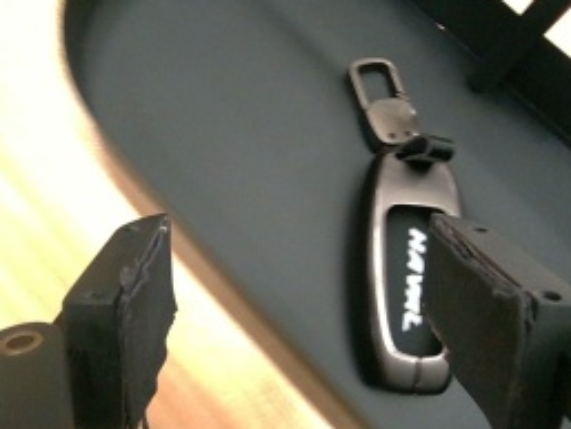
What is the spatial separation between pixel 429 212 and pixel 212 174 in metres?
0.085

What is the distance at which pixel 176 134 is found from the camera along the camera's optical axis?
0.648ft

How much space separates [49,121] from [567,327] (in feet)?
0.630

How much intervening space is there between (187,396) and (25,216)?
0.303 feet

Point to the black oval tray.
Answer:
[232,123]

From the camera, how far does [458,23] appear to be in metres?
0.218

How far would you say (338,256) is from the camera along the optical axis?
19.0 centimetres

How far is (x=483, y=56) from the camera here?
220 mm

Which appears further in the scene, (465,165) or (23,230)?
(465,165)

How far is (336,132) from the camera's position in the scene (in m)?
0.206

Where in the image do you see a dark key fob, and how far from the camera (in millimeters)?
(403, 278), 173 millimeters

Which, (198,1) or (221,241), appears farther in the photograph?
(198,1)

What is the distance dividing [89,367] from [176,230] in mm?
120

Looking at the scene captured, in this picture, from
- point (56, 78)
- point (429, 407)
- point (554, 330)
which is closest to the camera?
point (554, 330)

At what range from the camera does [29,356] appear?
60mm

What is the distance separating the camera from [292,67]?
213 mm

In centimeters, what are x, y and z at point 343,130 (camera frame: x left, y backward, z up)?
(-2.4, -20.7, 3.6)

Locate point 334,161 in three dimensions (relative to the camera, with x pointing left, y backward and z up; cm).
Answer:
(-2.0, -20.2, 2.2)

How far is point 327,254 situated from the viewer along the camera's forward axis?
18.9cm
